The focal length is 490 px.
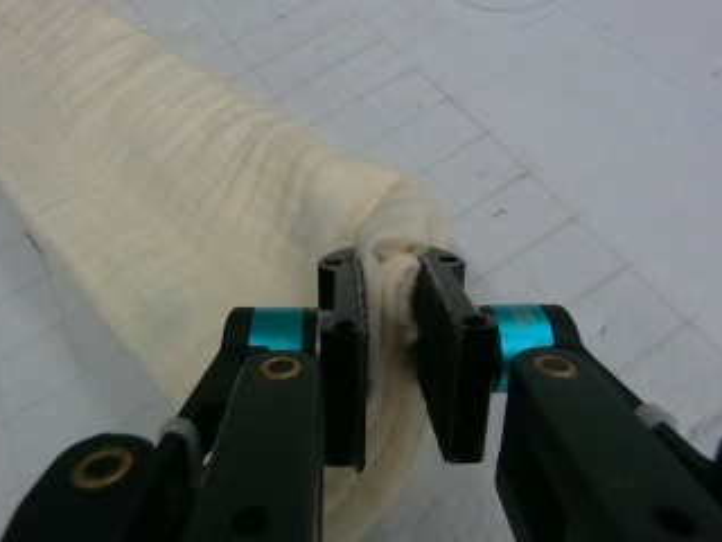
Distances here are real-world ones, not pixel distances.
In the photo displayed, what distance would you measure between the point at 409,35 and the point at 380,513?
16.2 cm

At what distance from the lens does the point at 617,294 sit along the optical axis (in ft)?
0.43

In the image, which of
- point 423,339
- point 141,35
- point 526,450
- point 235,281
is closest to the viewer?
point 526,450

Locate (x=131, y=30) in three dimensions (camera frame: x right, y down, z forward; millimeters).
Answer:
(-89, -93, 185)

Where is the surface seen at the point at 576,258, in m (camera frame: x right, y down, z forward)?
(0.058, -0.003, 0.137)

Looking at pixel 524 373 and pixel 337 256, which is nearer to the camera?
pixel 524 373

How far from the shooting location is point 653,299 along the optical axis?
0.13 meters

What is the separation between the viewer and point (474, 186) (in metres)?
0.15

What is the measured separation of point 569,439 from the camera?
0.06m

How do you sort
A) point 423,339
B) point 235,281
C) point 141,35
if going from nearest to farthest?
point 423,339 → point 235,281 → point 141,35

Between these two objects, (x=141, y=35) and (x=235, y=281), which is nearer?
(x=235, y=281)

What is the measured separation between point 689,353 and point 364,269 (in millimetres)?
85

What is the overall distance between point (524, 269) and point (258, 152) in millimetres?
84

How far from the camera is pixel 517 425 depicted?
6.9 cm

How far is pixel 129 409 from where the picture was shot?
127 millimetres

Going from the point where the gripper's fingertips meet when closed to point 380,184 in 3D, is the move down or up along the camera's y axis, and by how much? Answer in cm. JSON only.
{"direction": "up", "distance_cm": 2.9}

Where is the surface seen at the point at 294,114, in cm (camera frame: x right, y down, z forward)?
(-2.4, -5.5, 17.1)

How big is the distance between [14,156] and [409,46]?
5.71 inches

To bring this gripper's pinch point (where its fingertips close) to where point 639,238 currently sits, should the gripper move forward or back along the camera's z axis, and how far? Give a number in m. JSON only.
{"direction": "forward", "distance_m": 0.025}

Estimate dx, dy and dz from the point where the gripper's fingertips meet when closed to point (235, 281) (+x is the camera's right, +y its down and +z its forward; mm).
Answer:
(-34, -4, 9)

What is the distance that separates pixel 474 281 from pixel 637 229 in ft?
0.16

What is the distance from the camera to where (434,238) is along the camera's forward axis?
0.410 feet

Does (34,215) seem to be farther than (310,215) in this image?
Yes

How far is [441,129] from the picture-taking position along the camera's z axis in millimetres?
161

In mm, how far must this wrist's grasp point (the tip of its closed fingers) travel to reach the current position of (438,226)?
37

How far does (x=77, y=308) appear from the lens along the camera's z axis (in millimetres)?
144

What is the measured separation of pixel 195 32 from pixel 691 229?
19.0 centimetres
